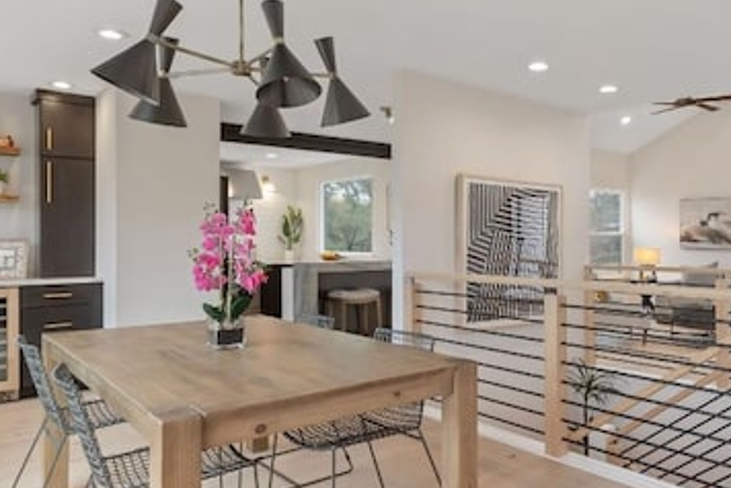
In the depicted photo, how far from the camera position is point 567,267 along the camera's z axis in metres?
5.60

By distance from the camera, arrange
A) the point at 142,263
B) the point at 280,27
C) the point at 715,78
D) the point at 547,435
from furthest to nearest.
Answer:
the point at 142,263, the point at 715,78, the point at 547,435, the point at 280,27

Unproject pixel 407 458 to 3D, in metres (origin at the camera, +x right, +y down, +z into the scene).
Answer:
(0.24, 1.14, 3.43)

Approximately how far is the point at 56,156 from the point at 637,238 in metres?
7.80

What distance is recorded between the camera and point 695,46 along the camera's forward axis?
3.67 metres

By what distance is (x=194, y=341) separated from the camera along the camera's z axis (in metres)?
2.91

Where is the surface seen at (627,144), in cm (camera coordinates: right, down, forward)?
(407, -155, 926)

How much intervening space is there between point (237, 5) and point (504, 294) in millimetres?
3019

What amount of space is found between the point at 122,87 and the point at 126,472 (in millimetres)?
1298

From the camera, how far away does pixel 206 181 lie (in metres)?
5.43

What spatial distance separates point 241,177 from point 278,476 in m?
6.60

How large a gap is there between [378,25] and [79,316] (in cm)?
326

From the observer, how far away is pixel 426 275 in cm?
430

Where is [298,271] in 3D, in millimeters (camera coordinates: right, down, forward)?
(-623, 273, 6640)

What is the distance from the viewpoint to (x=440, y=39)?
380cm

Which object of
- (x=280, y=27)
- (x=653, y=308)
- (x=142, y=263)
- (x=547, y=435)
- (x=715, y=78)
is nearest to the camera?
(x=280, y=27)

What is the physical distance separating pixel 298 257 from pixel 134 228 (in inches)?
194

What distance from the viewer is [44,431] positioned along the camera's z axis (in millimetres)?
3025

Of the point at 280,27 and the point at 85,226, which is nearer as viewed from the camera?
the point at 280,27

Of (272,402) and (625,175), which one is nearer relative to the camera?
(272,402)

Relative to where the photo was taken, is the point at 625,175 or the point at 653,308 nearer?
the point at 653,308

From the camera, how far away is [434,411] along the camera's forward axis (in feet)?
14.1

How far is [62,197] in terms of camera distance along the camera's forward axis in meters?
5.44
